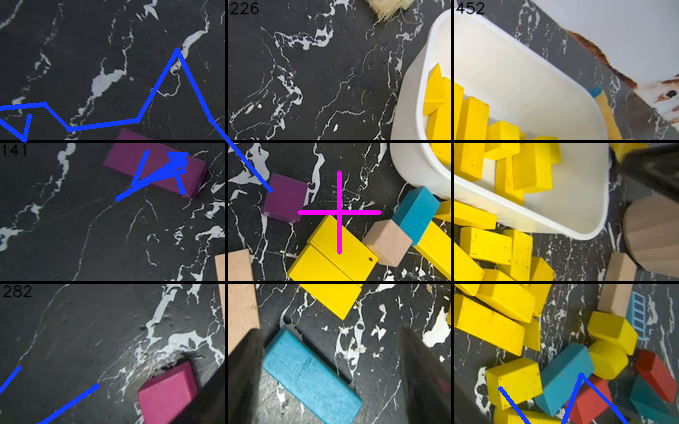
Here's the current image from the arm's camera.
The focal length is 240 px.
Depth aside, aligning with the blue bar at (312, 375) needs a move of one inch left and four inches down.
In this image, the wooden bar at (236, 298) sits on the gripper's left.
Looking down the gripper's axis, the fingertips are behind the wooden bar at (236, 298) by three inches.
